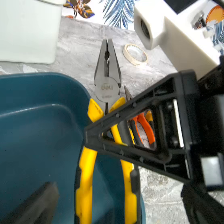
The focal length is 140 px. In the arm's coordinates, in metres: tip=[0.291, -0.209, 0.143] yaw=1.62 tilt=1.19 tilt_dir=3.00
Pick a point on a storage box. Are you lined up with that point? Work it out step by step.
Storage box: pixel (12, 136)
Where the gripper would land if lowered vertically: (82, 209)
Gap right in the image: about -0.114 m
Gap up in the image: about 0.080 m
Image right, in the arm's axes = (cos(yaw), sin(yaw)) = (cos(1.62), sin(1.62)) = (-0.049, 0.999)
Image up, in the arm's axes = (-sin(yaw), cos(yaw)) = (-0.999, -0.049)
Move = gap right * image right + gap up * image up = -0.114 * (-0.049, 0.999) + 0.080 * (-0.999, -0.049) = (-0.074, -0.118) m
New position = tip + move = (0.291, -0.209) + (-0.074, -0.118) = (0.217, -0.327) m
Distance to move = sqrt((-0.074)^2 + (-0.118)^2) = 0.139 m
Lined up (within 0.02 m)? 0.139 >= 0.02, so no
